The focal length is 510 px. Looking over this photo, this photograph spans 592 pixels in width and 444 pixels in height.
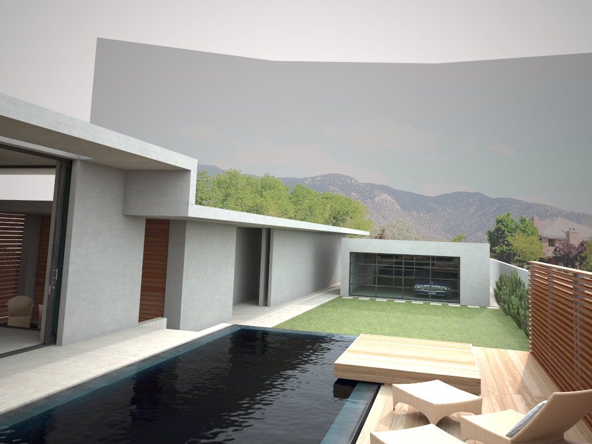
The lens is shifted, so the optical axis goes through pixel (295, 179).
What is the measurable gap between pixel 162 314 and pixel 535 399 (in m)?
9.26

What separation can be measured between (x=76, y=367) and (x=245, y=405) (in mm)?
2958

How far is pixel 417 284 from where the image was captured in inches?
942

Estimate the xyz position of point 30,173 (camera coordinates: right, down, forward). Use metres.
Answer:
(-6.20, -0.14, 11.92)

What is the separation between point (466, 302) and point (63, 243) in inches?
741

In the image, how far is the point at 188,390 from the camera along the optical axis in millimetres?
6633

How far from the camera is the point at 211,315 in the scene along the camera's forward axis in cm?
1450

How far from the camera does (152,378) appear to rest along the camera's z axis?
23.3ft

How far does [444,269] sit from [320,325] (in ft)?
32.9

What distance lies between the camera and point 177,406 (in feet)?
19.7

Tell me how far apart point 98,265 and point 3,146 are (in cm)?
294

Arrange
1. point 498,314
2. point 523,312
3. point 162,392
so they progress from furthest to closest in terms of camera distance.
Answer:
point 498,314 > point 523,312 > point 162,392

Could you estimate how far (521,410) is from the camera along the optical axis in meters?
6.33

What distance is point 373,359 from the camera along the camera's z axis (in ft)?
25.2

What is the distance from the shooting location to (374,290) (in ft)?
80.2

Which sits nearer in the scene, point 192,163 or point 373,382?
point 373,382

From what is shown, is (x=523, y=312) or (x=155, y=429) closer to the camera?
(x=155, y=429)

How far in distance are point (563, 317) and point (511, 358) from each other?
7.82 ft

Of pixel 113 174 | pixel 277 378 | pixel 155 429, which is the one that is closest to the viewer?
pixel 155 429

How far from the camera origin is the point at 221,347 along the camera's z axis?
363 inches

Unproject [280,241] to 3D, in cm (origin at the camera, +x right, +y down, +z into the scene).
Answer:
(-64, 252, 2052)

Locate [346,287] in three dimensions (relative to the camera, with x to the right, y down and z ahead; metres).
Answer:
(2.42, 5.24, 24.68)

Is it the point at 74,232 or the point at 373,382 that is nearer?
the point at 373,382
